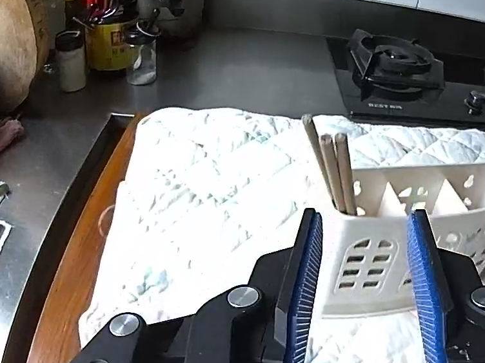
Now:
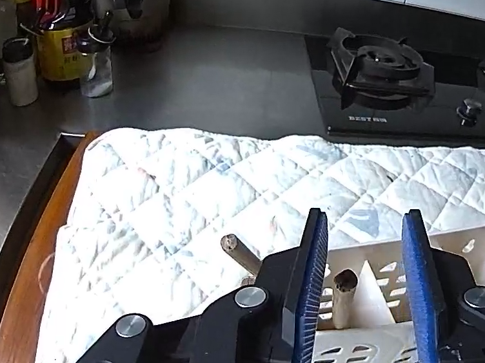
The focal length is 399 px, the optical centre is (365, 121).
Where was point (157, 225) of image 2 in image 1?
[207, 182]
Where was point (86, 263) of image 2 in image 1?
[144, 210]
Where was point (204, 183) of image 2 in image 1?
[246, 150]
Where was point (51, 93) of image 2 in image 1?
[97, 81]
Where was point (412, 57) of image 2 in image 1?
[423, 55]
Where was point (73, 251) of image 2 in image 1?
[132, 201]
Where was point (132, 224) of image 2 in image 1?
[185, 181]
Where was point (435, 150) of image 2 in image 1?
[445, 131]
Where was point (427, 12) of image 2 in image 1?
[437, 16]
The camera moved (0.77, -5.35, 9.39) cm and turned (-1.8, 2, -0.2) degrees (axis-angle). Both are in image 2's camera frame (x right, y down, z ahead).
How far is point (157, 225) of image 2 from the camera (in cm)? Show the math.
Same point in image 1: (207, 182)
Lens distortion: too large to triangulate
Estimated depth ~ 39.0 cm
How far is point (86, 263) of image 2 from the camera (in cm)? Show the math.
Same point in image 1: (144, 210)
Lens distortion: too large to triangulate
Estimated depth ~ 31.6 cm
